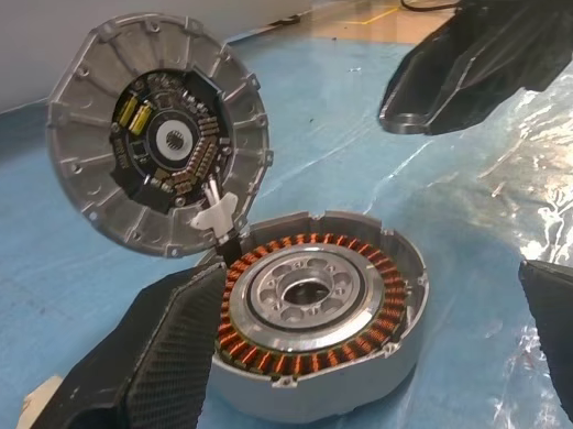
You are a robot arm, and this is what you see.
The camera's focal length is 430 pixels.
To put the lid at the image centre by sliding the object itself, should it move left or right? right
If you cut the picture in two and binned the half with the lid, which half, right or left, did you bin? left
